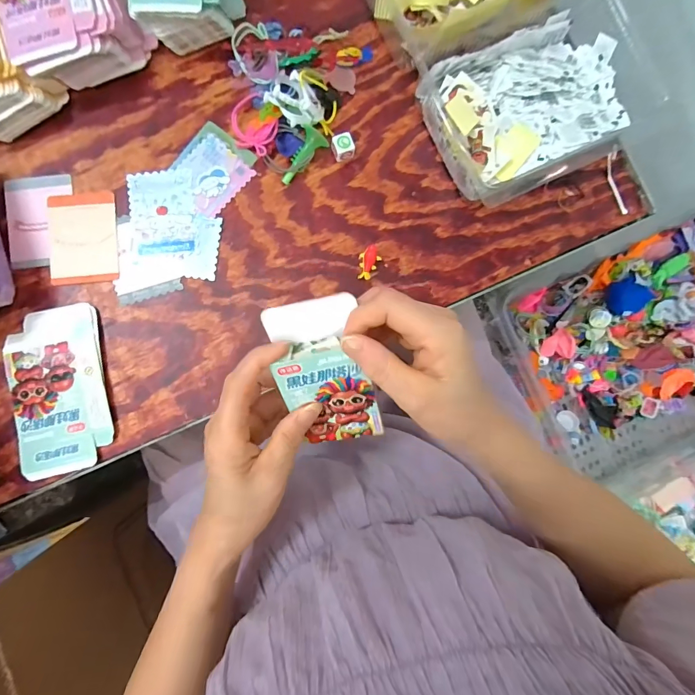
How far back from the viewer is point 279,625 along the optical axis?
22.4 centimetres

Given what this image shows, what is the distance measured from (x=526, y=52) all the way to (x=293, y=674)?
1.806ft

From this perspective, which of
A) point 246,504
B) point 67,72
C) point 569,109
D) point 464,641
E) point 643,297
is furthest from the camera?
point 643,297

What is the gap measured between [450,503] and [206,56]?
1.614ft

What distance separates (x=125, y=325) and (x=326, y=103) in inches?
11.66

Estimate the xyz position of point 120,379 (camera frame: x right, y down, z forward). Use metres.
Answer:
(-0.218, 0.030, 0.357)

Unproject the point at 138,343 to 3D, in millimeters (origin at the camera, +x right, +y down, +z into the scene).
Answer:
(-202, -5, 359)

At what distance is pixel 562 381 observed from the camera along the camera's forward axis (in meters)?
0.70

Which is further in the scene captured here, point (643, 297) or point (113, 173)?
point (643, 297)

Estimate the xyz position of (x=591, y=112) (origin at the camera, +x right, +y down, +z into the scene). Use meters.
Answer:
(0.240, -0.232, 0.378)

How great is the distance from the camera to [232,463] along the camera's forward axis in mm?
248

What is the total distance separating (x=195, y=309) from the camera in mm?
365

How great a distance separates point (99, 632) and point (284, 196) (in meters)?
0.59

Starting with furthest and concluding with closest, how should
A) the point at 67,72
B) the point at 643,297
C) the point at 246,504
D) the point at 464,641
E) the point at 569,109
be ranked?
1. the point at 643,297
2. the point at 569,109
3. the point at 67,72
4. the point at 246,504
5. the point at 464,641

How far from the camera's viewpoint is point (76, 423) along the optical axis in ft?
1.14

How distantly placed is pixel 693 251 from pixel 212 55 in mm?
759

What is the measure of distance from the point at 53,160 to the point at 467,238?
42.1 centimetres

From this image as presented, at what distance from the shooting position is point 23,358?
13.59 inches

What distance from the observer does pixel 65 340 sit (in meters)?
0.35

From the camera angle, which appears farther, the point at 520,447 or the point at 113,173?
the point at 113,173

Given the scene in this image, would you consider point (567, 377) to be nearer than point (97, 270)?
No

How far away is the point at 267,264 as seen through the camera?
372 mm

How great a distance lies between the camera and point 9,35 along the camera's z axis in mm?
324
